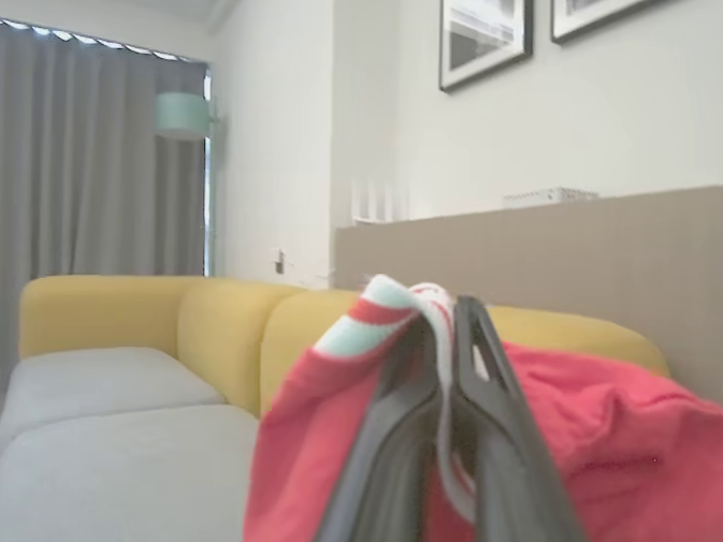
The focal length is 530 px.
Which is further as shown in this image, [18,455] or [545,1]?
[545,1]

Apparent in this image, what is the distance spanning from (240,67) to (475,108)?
5.912 ft

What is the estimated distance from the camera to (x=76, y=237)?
338.9cm

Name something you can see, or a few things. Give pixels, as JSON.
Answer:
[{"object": "red garment", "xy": [648, 473]}]

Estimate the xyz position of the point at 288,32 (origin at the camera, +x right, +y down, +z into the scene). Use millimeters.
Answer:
(-318, -1062, 2390)

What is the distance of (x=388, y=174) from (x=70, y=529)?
5.173ft

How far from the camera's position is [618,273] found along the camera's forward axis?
2.927ft

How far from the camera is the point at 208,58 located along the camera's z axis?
360.4cm

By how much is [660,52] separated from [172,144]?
316.9 centimetres

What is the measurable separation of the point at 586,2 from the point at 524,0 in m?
0.233

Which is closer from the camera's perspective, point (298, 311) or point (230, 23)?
point (298, 311)

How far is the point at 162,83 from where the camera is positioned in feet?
11.717

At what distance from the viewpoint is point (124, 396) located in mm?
1614

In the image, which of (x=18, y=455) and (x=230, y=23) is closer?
(x=18, y=455)

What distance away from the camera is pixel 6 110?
10.508ft

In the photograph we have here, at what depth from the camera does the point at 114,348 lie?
2476 millimetres

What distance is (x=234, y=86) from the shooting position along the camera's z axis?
10.167 ft

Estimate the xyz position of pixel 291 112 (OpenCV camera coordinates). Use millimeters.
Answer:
(-293, -688, 2330)
